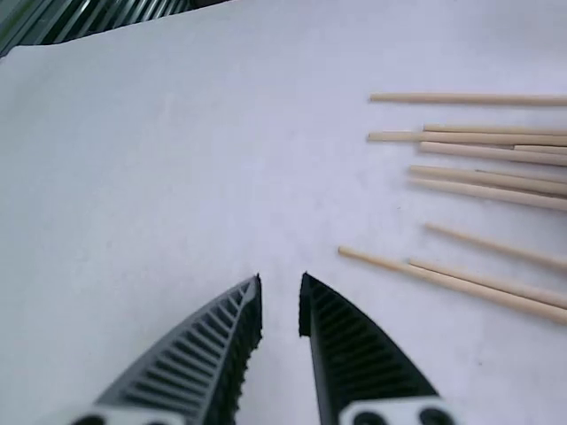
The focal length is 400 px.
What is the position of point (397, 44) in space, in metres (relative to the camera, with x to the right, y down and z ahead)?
(0.087, -0.130, 0.309)

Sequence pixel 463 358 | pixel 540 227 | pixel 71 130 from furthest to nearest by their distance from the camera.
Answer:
1. pixel 71 130
2. pixel 540 227
3. pixel 463 358

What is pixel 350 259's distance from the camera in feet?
0.72

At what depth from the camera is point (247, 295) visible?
12.2cm

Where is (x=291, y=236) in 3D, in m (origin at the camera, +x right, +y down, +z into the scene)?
(0.005, 0.014, 0.238)

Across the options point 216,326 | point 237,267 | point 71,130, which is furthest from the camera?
point 71,130

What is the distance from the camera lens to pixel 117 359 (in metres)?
0.23

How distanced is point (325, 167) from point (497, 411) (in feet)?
0.52

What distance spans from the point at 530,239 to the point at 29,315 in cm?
29.7

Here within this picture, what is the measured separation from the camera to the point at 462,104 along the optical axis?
258mm

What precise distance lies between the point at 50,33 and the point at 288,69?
19.19 inches

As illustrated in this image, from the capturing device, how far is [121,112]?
1.183 ft

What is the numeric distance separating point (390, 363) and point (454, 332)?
0.11 meters

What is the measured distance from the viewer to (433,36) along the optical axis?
302 millimetres

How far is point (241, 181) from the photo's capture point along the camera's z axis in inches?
10.79

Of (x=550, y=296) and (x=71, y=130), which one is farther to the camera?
(x=71, y=130)

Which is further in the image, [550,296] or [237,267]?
[237,267]

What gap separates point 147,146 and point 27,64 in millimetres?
271

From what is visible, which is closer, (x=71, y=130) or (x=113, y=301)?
(x=113, y=301)

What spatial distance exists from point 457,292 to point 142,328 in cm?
17.2

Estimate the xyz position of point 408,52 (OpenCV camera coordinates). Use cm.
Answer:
(9.3, -12.0, 30.0)

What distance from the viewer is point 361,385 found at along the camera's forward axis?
0.284 feet

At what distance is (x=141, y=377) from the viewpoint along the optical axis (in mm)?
86
